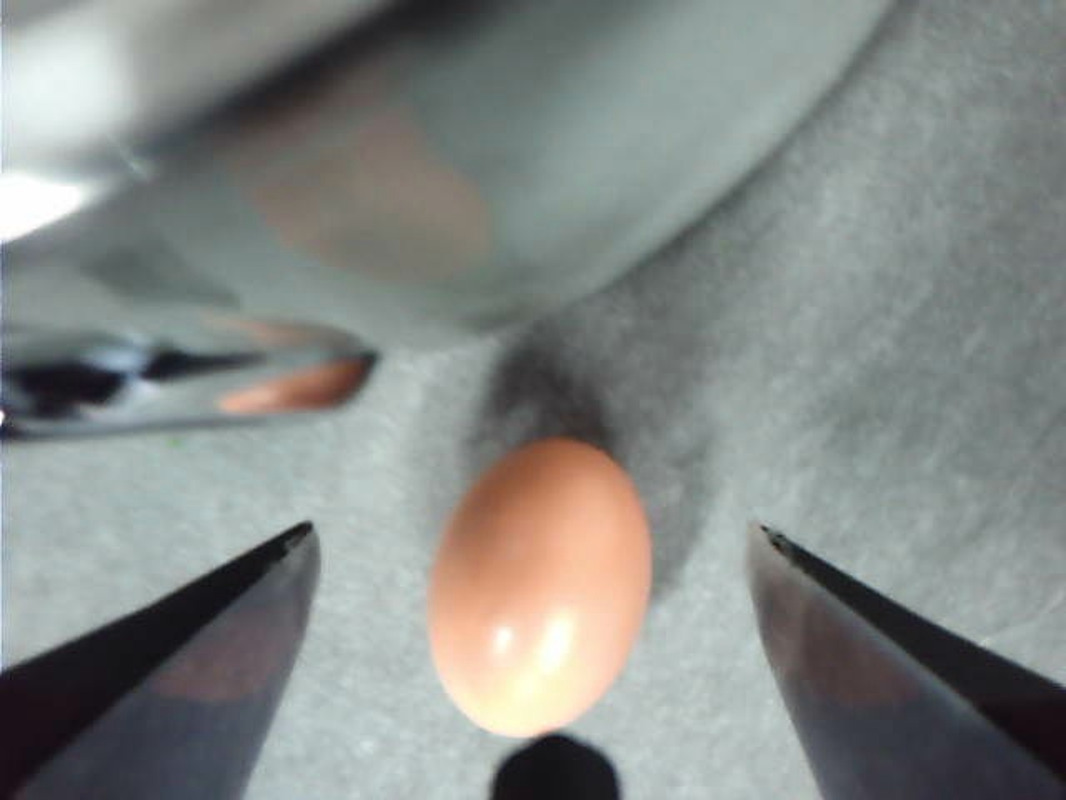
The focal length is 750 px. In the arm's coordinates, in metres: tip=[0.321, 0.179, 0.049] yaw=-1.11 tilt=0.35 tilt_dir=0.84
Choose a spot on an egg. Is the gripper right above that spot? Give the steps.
Egg: at (542, 584)
Spot straight below the gripper: (546, 541)
Error right in the picture ≈ 0.000 m
Error up in the picture ≈ -0.008 m
Picture right, in the arm's axes = (cos(yaw), sin(yaw)) = (cos(-1.11), sin(-1.11)) = (0.445, -0.896)
Picture up, in the arm's axes = (-sin(yaw), cos(yaw)) = (0.896, 0.445)
Move = error right · picture right + error up · picture up = 0.000 · (0.445, -0.896) + (-0.008) · (0.896, 0.445) = (-0.007, -0.004) m
Goal = tip + move = (0.321, 0.179) + (-0.007, -0.004) = (0.314, 0.175) m
Length of the move = √((-0.007)² + (-0.004)²) = 0.008 m
Lined up (within 0.02 m)? 0.008 < 0.02, so yes
